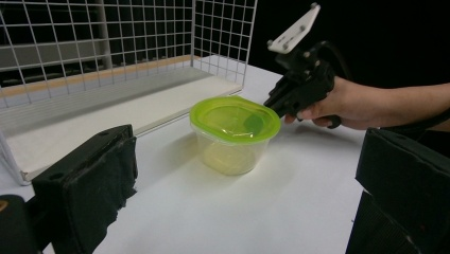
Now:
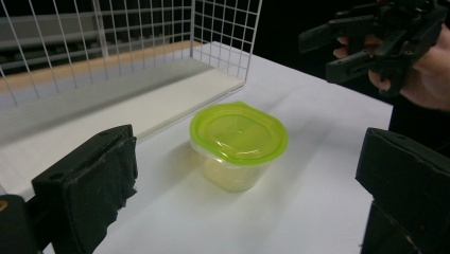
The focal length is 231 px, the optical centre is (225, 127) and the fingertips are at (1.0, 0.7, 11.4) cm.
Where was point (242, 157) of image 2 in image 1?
[238, 137]
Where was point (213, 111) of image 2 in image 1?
[212, 103]
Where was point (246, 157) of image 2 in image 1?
[242, 137]
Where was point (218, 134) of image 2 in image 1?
[215, 120]
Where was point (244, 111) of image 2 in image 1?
[240, 103]
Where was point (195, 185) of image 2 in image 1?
[195, 170]
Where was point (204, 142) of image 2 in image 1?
[203, 125]
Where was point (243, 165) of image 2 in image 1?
[239, 143]
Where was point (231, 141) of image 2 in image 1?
[228, 125]
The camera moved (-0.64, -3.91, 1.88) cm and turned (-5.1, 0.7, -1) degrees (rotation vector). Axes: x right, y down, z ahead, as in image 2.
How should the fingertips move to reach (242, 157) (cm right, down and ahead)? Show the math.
Same point in image 1: (238, 137)
Lens distortion: small
Without the rotation = (238, 137) rotated by (5.1, -0.7, 1) degrees = (235, 117)
Disparity in y = 117 - 157 = -40 px
Pixels from centre = 117 - 127 = -10 px
Depth = (focal length * move down - pixels from centre * move ahead) / disparity = (231 * (-3.91) - (-10) * 1.88) / (-40) = (-903.21 - (-18.8)) / (-40) = -884.41 / (-40) = 22.1 cm
Right of the camera = (x - centre x) * depth / focal length = (242 - 225) * 22.1 / 231 = 1.6 cm
Down from the camera = (y - centre y) * depth / focal length = (157 - 127) * 22.1 / 231 = 2.9 cm
From the fingertips = (right, down, depth) - fingertips = (1.6, 2.9, 22.1) - (1.0, 0.7, 11.4) = (0.6, 2.2, 10.7) cm
Between the fingers? no
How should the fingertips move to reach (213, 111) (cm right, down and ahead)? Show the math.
Same point in image 1: (212, 103)
Lens distortion: small
Without the rotation = (212, 103) rotated by (5.1, -0.7, 1) degrees = (210, 82)
Disparity in y = 82 - 111 = -29 px
Pixels from centre = 82 - 127 = -45 px
Depth = (focal length * move down - pixels from centre * move ahead) / disparity = (231 * (-3.91) - (-45) * 1.88) / (-29) = (-903.21 - (-84.6)) / (-29) = -818.61 / (-29) = 28.2 cm
Right of the camera = (x - centre x) * depth / focal length = (213 - 225) * 28.2 / 231 = -1.5 cm
Down from the camera = (y - centre y) * depth / focal length = (111 - 127) * 28.2 / 231 = -2.0 cm
From the fingertips = (right, down, depth) - fingertips = (-1.5, -2.0, 28.2) - (1.0, 0.7, 11.4) = (-2.5, -2.7, 16.8) cm
Between the fingers? no
